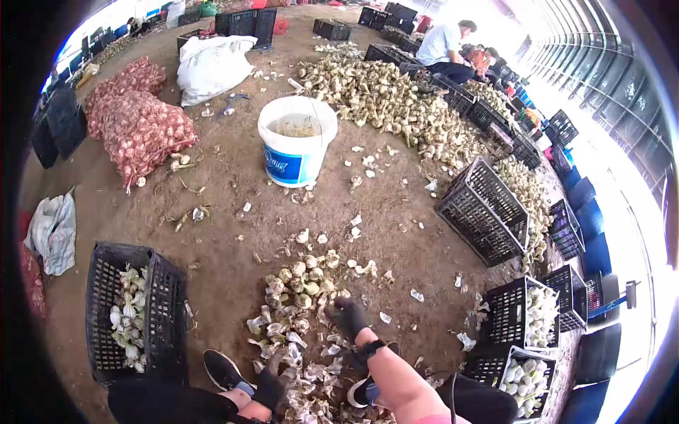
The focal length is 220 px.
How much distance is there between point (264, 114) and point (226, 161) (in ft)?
0.969

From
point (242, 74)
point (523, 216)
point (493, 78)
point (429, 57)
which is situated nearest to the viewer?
point (523, 216)

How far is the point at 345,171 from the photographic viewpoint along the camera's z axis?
3.012 ft

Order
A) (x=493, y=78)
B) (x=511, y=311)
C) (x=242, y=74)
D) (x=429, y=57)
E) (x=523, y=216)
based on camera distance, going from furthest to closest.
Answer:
(x=493, y=78) > (x=429, y=57) > (x=242, y=74) > (x=523, y=216) > (x=511, y=311)

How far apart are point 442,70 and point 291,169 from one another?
1.858 m

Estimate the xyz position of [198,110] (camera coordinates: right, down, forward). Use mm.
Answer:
(-782, -559, 818)

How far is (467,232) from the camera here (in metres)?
0.872

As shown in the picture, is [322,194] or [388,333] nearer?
[388,333]

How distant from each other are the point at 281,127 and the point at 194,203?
43.6 centimetres

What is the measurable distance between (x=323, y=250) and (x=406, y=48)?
9.337 feet

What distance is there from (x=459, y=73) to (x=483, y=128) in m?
0.577

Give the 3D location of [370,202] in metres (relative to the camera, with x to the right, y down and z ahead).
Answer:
(0.083, -0.064, 0.869)

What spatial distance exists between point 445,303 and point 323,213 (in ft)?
1.902

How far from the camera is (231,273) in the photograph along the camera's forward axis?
59.3 cm

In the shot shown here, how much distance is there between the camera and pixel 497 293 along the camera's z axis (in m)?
0.763

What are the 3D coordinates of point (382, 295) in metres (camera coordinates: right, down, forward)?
(0.111, 0.260, 0.700)

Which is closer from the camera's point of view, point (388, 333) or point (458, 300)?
point (388, 333)

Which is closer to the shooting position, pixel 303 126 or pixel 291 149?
pixel 291 149

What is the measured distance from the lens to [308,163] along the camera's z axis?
0.705m

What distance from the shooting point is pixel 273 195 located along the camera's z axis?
0.763 metres

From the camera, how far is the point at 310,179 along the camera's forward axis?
0.802 meters

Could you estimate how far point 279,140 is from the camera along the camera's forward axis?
23.85 inches

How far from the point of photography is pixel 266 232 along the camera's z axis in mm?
689
